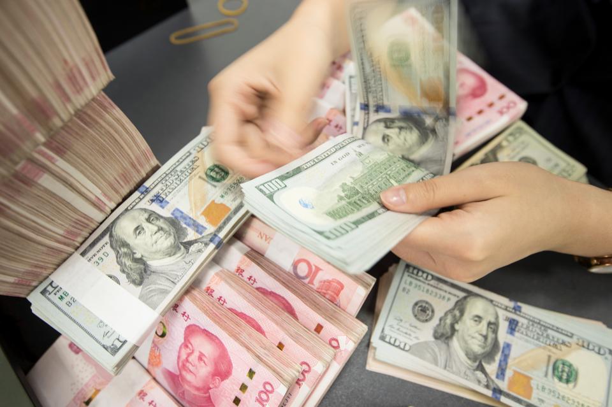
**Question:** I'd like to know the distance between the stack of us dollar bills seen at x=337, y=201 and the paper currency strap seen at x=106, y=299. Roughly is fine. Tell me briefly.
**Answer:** Somewhere around 6 inches.

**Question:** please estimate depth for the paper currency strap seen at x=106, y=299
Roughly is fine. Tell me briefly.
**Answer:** 11 inches.

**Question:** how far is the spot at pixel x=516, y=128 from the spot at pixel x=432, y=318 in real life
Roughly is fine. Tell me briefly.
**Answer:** I'd say 8 inches.

